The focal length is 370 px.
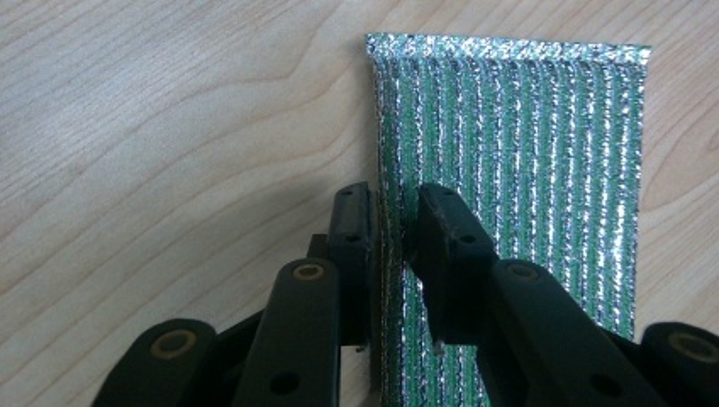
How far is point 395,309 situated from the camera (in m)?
0.101

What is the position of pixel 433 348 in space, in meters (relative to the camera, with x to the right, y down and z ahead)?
(0.019, 0.037, 0.094)

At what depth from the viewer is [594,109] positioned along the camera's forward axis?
11.6 centimetres

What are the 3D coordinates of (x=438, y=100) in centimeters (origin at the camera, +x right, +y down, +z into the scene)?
(2.2, -2.9, 10.3)

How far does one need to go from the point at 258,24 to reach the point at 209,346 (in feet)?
0.308

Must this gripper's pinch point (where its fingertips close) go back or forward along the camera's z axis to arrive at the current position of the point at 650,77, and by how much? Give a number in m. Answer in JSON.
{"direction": "forward", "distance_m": 0.028}

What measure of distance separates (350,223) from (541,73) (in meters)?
0.077

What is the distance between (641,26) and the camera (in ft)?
0.450

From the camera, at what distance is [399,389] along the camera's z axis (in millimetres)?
104

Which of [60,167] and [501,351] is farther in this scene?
[60,167]

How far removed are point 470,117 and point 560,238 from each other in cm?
4.9

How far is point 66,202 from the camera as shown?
0.104 metres

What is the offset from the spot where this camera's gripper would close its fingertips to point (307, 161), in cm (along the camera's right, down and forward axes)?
(-2.6, -1.5, 0.5)

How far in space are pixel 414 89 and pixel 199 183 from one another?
0.227 ft

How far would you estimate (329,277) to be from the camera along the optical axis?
0.231 feet

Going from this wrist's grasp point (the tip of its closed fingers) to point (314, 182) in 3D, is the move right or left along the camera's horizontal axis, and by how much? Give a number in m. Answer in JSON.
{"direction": "left", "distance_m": 0.024}

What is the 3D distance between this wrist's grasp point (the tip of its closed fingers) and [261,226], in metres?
0.041

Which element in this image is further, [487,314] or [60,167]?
[60,167]

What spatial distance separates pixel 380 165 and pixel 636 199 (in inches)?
3.53

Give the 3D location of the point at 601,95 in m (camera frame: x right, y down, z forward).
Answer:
(0.077, -0.034, 0.116)

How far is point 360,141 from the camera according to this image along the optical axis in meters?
0.117

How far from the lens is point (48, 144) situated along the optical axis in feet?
0.336

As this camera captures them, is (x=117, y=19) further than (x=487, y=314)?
Yes

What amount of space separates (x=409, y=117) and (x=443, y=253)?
42 millimetres

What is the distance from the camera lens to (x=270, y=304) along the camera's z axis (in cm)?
6.4
